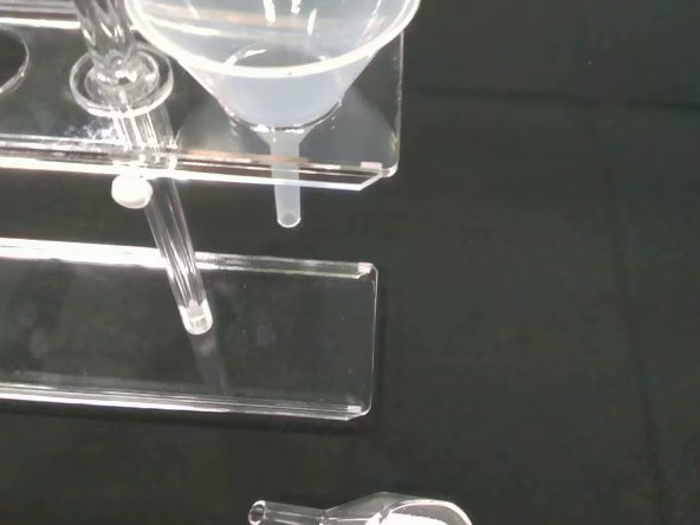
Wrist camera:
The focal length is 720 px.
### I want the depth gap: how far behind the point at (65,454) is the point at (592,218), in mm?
roughly 98 mm

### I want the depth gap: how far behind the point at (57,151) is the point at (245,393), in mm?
roughly 145 mm

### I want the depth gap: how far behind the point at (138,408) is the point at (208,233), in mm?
roughly 66 mm

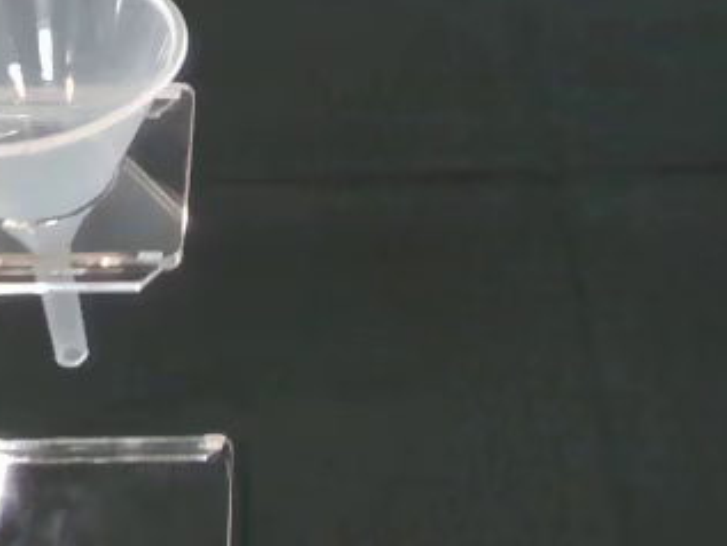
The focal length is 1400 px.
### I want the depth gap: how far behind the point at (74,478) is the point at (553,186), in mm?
roughly 128 mm

